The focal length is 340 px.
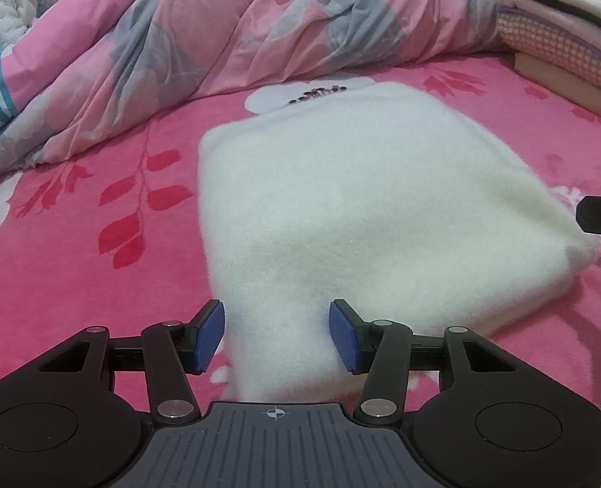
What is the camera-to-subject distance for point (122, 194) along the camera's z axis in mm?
337

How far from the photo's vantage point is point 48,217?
33.2 centimetres

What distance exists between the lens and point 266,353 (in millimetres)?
148

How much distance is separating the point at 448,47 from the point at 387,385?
2.042 ft

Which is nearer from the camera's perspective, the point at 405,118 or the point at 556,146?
the point at 405,118

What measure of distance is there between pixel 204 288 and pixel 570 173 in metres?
0.341

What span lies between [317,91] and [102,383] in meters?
0.461

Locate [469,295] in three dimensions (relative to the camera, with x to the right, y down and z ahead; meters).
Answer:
(0.081, 0.025, 0.150)

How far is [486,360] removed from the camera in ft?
0.265

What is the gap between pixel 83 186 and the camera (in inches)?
14.61

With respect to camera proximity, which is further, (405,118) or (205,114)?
(205,114)

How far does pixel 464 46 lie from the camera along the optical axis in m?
0.503

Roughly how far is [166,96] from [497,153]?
45.0 cm

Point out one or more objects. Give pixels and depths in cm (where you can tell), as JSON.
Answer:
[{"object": "pink flowered bedsheet", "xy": [47, 294], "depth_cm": 23.8}, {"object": "white fluffy folded garment", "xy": [368, 211], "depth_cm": 17.9}, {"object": "white jacket", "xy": [1, 19]}]

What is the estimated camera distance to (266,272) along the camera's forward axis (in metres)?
0.170

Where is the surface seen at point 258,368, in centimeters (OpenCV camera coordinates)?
(-1.8, 5.6, 14.6)

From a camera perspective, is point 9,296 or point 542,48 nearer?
point 9,296

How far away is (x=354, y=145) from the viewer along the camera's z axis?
0.726 ft
